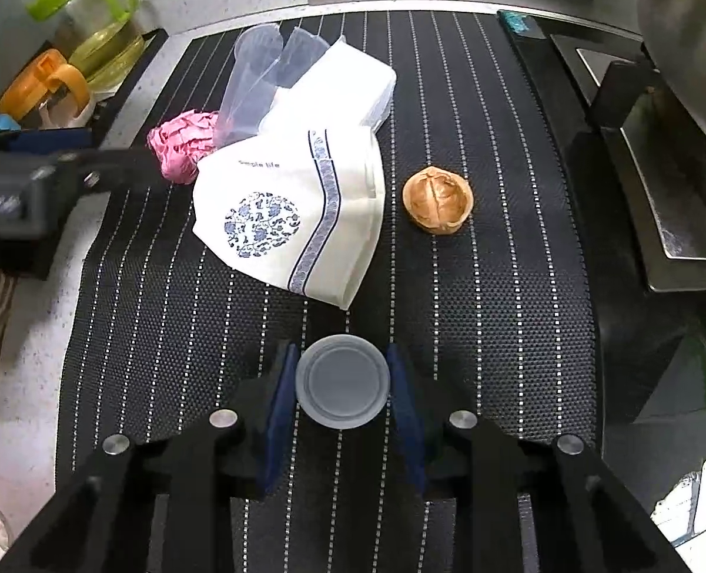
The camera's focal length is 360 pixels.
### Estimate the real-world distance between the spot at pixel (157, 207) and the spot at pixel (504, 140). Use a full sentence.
In the real scene, the spot at pixel (157, 207) and the spot at pixel (504, 140) are separated by 226mm, point to point.

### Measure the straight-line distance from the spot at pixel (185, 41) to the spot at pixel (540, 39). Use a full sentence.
The vector from the spot at pixel (185, 41) to the spot at pixel (540, 39) has a length of 349mm.

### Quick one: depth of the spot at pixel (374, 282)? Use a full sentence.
The range from the camera to the spot at pixel (374, 282) is 176mm.

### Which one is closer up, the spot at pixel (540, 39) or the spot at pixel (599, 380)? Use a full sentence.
Of the spot at pixel (540, 39) and the spot at pixel (599, 380), the one in front from the camera's view is the spot at pixel (599, 380).

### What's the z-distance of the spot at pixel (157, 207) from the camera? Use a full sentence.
The spot at pixel (157, 207) has a depth from the camera of 211mm.

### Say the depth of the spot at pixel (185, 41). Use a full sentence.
The camera is separated from the spot at pixel (185, 41) by 290mm.

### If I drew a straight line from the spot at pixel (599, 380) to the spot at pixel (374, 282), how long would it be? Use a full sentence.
In the real scene, the spot at pixel (599, 380) and the spot at pixel (374, 282) are separated by 124mm, point to point.

